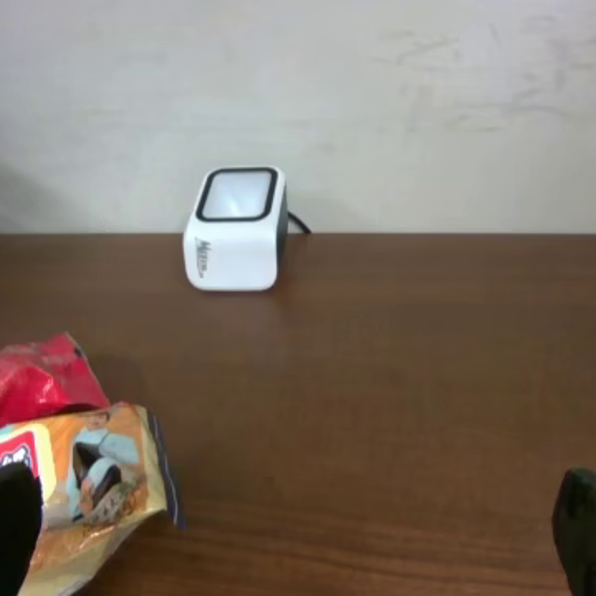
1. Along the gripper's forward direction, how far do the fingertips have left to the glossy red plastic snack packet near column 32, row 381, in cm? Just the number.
20.7
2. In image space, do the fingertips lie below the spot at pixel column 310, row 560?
no
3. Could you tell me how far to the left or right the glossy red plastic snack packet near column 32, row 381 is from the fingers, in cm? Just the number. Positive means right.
-16.4
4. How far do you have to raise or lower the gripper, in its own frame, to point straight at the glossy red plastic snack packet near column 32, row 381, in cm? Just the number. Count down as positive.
11.5
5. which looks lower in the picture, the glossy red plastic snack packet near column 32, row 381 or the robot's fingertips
the robot's fingertips
